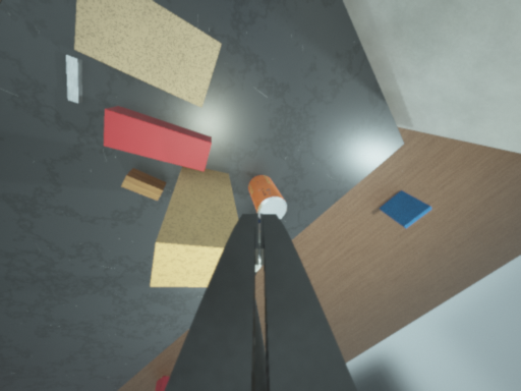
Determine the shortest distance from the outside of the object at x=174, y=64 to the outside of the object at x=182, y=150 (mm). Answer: 54
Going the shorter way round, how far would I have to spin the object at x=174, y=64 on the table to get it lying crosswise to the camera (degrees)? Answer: 26
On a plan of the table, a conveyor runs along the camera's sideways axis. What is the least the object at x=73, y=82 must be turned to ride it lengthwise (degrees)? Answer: 68
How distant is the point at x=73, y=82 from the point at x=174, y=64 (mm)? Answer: 173
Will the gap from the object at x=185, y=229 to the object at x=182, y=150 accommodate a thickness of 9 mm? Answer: Yep
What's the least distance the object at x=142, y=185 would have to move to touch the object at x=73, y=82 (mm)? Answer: 135
